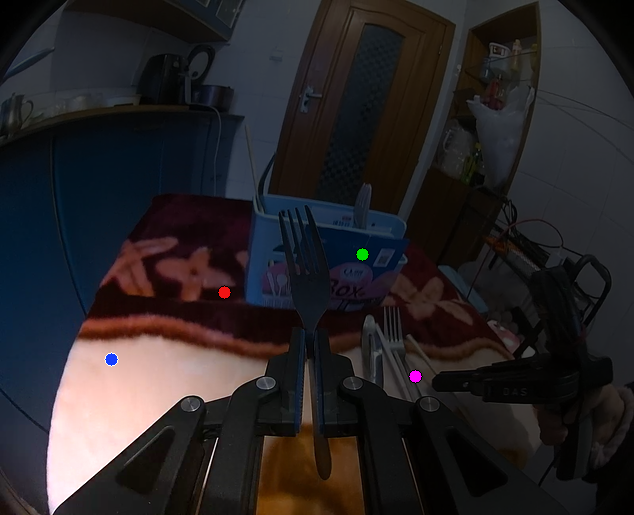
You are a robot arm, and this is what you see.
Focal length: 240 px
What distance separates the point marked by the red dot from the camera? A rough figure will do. About 29cm
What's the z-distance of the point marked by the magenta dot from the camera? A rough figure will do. About 23cm
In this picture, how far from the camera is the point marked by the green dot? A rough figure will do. About 24cm
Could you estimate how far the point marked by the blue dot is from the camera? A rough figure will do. About 15cm
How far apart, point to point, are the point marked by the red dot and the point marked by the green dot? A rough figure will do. About 17cm
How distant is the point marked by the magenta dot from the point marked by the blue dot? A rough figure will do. About 30cm
